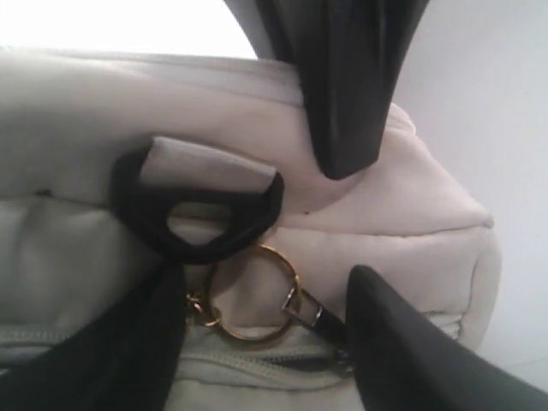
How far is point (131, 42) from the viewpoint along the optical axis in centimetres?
32.8

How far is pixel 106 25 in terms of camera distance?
318mm

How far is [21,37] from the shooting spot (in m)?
0.264

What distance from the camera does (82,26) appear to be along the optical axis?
302 mm
